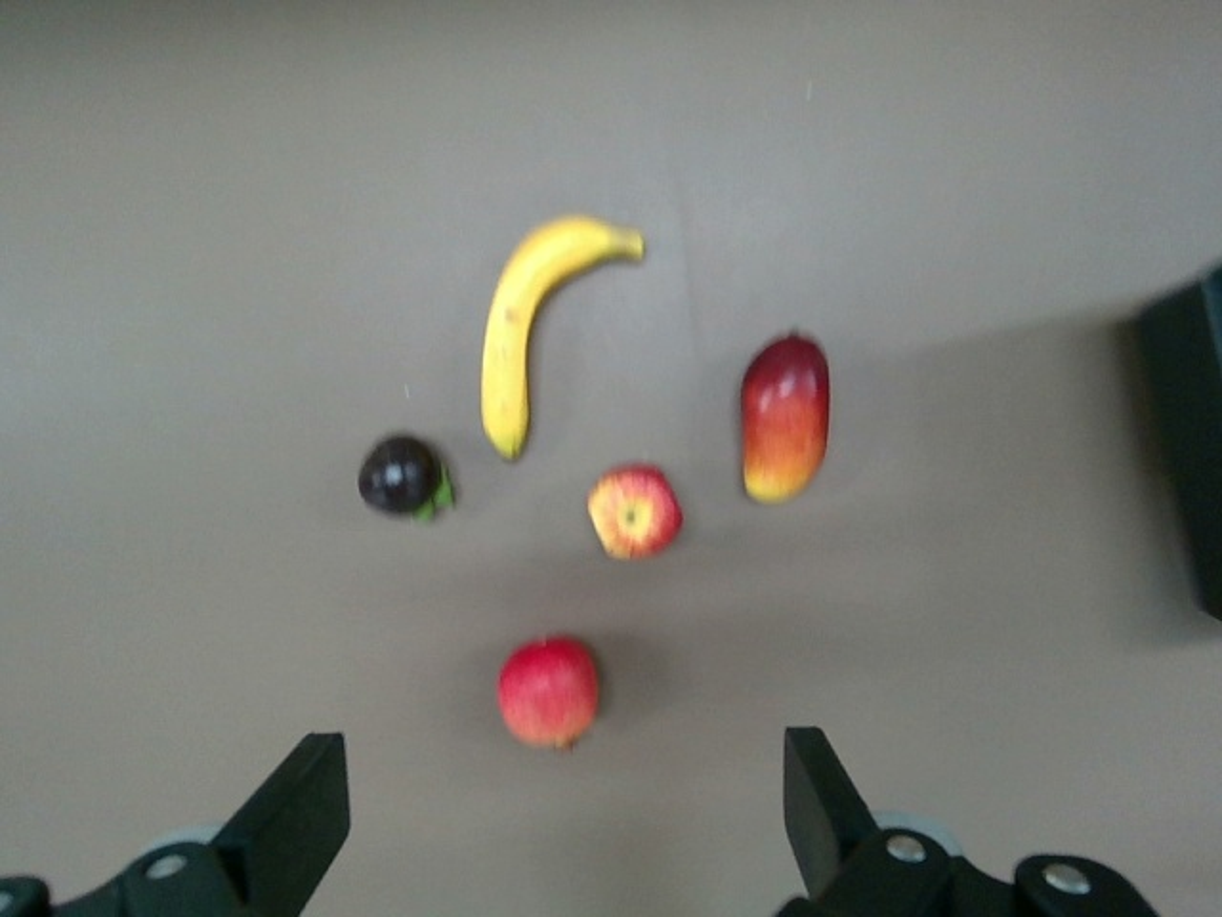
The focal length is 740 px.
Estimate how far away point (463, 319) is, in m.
0.567
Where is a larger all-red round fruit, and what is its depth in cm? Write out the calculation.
Position in the image: (548, 692)
Edges: (544, 638), (552, 745)
Size in pixels = √((552 - 544)² + (745 - 638)²) = 107 px
Physical size ≈ 7.8 cm
Distance from the camera = focal length × physical size / size in pixels = 740 × 7.8 / 107 = 53.9 cm
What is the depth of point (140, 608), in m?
0.606
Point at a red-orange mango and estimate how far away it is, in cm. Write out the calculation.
Position in the image: (785, 417)
Edges: (784, 337), (784, 501)
Size in pixels = 501 - 337 = 164 px
Physical size ≈ 11.7 cm
Distance from the camera = focal length × physical size / size in pixels = 740 × 11.7 / 164 = 52.8 cm
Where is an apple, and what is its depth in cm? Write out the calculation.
Position in the image: (632, 511)
Edges: (613, 469), (655, 552)
Size in pixels = √((655 - 613)² + (552 - 469)²) = 93 px
Physical size ≈ 6.6 cm
Distance from the camera = focal length × physical size / size in pixels = 740 × 6.6 / 93 = 52.5 cm
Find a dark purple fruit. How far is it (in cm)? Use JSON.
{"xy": [405, 474], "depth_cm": 53.0}
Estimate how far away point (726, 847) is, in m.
0.610
